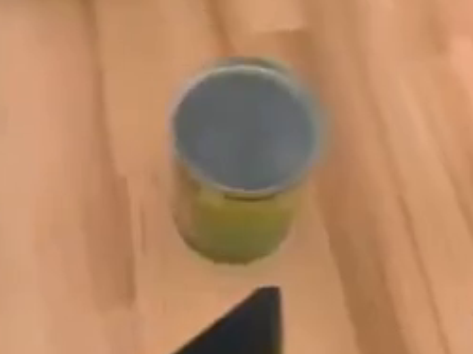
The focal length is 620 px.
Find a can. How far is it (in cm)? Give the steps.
Location: (248, 116)
Endpoints: (176, 160), (315, 160)
Span in the image = 315 - 176 = 139 px
Actual span ≈ 5.8 cm
Depth = focal length · actual span / span in the image = 620 · 5.8 / 139 = 25.9 cm
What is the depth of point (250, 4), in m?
0.413
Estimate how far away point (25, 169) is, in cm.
33.7
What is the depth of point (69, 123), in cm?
35.3
